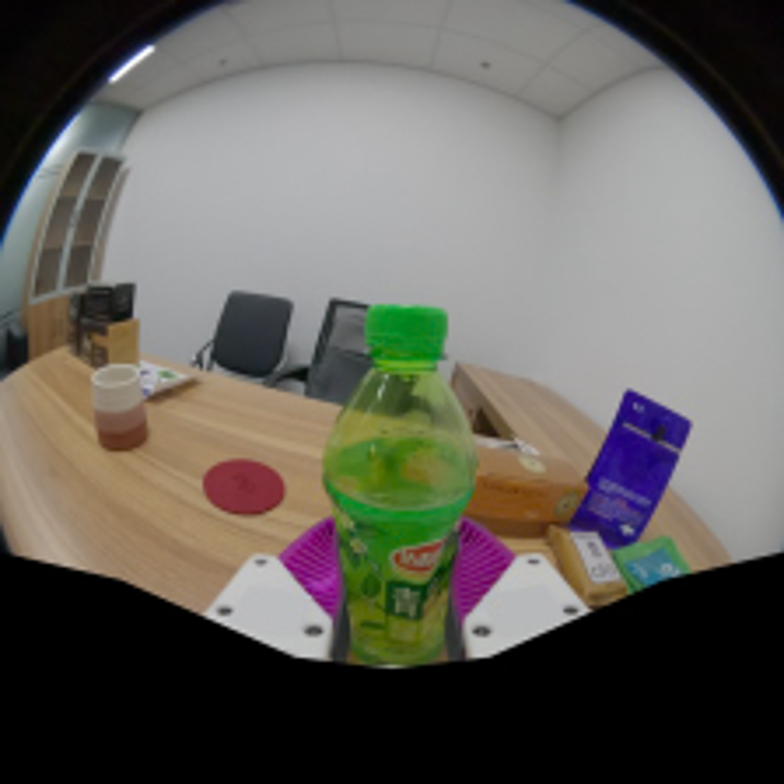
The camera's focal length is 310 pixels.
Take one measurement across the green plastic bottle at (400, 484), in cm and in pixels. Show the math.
Actual span ≈ 4.8 cm
Edges: (327, 484), (474, 484)
Span in pixels = 474 - 327 = 147 px
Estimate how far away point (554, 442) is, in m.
0.62
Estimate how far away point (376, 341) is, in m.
0.10
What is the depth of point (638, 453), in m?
0.28
